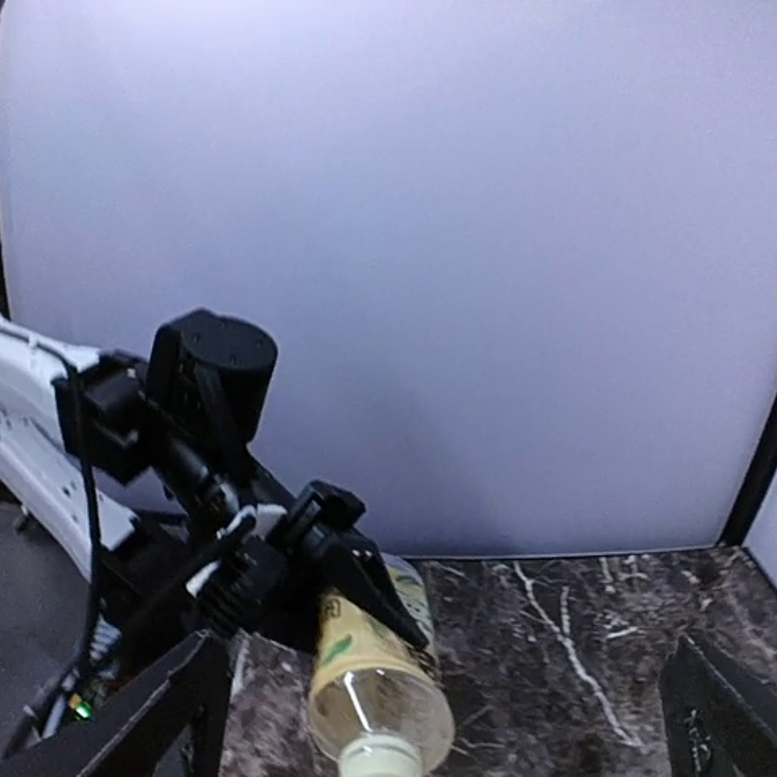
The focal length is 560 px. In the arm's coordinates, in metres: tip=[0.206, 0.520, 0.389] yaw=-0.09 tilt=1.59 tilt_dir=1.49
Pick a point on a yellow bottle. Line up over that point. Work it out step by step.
Yellow bottle: pixel (381, 711)
Going straight down, the gripper lands: below the image
Error right in the image: about -0.010 m
Error up in the image: about 0.058 m
Image right, in the arm's axes = (cos(yaw), sin(yaw)) = (cos(-0.09), sin(-0.09)) = (0.996, -0.090)
Image up, in the arm's axes = (-sin(yaw), cos(yaw)) = (0.090, 0.996)
Move = error right * image right + error up * image up = -0.010 * (0.996, -0.090) + 0.058 * (0.090, 0.996) = (-0.005, 0.059) m
Goal = tip + move = (0.206, 0.520) + (-0.005, 0.059) = (0.201, 0.579) m
Distance to move = sqrt((-0.005)^2 + 0.059^2) = 0.059 m
Lined up before the move (within 0.02 m)? 0.059 >= 0.02, so no
